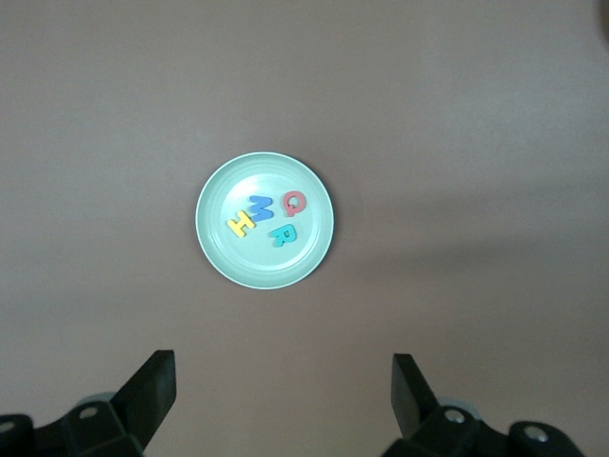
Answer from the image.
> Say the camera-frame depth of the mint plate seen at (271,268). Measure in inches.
22.0 inches
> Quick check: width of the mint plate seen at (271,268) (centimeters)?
20.2 centimeters
